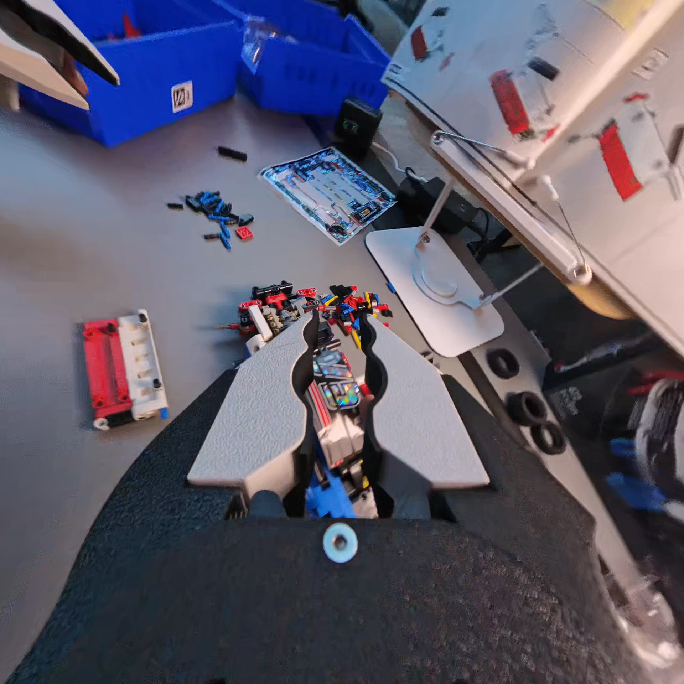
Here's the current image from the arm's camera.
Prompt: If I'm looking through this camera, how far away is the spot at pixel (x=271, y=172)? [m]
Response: 0.425

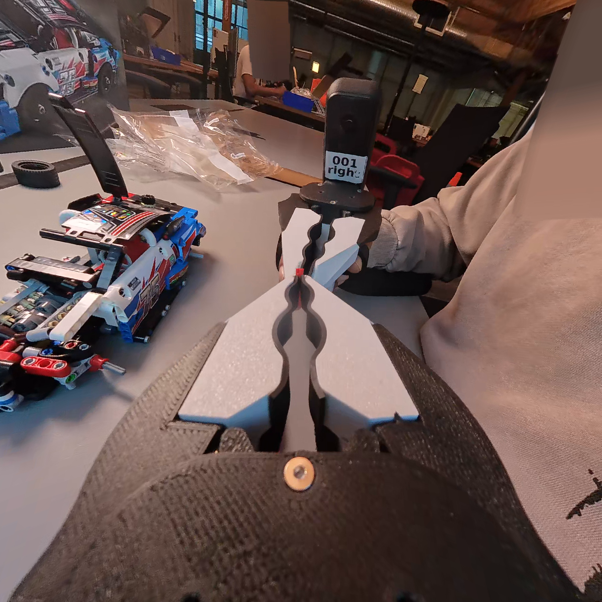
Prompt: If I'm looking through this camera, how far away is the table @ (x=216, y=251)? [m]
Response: 0.340

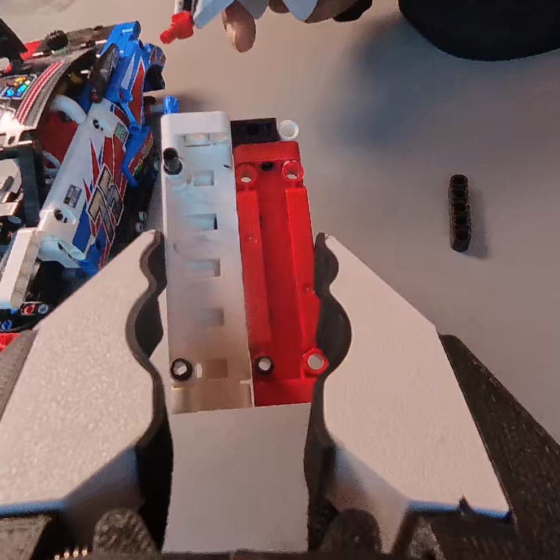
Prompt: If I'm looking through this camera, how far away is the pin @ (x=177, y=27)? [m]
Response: 0.181

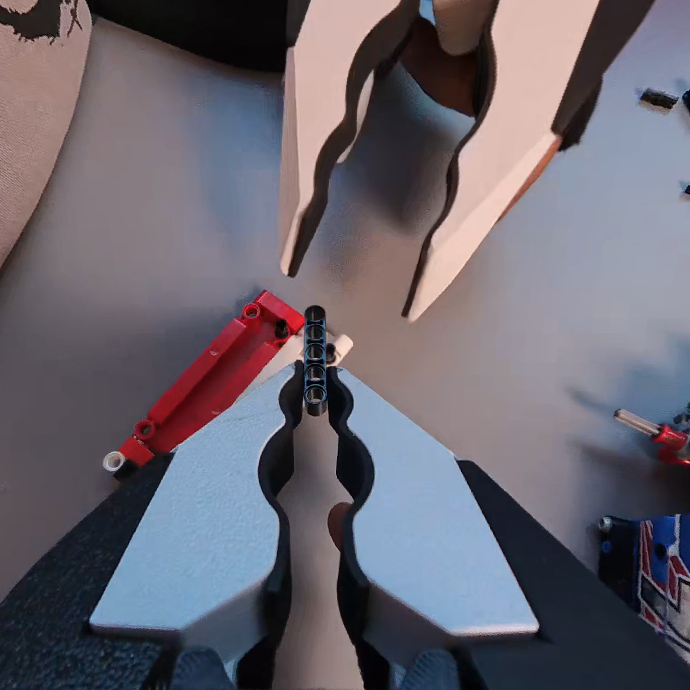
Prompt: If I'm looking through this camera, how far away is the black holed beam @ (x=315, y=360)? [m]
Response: 0.145

